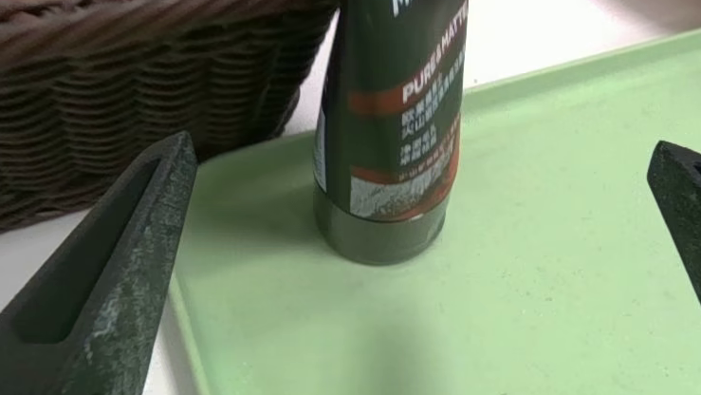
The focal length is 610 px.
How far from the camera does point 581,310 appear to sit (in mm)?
206

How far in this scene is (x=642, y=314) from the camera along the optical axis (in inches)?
8.12

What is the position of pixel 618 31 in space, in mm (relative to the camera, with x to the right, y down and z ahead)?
(145, -89, 321)

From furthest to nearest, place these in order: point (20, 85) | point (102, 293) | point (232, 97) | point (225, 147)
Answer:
point (225, 147), point (232, 97), point (20, 85), point (102, 293)

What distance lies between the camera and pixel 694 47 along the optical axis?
0.30m

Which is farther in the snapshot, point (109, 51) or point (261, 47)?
point (261, 47)

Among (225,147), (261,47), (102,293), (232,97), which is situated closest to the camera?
(102,293)

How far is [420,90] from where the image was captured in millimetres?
152

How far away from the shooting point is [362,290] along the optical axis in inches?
8.12

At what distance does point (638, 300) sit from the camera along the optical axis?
210mm

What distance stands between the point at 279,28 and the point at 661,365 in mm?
158

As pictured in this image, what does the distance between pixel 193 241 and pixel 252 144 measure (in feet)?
0.14

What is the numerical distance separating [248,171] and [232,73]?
0.05 meters

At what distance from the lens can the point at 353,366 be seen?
0.622ft

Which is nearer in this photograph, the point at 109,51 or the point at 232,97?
the point at 109,51

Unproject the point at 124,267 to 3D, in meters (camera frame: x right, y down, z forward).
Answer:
(-0.031, 0.009, 0.085)

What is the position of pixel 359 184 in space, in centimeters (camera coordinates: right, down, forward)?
(0.3, -0.4, 17.6)

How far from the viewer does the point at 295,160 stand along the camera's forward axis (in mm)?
234

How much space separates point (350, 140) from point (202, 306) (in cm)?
7.7

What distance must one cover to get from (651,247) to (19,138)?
214 millimetres

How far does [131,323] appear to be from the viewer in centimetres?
8.8

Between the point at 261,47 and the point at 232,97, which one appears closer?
the point at 261,47

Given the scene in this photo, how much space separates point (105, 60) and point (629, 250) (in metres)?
0.19
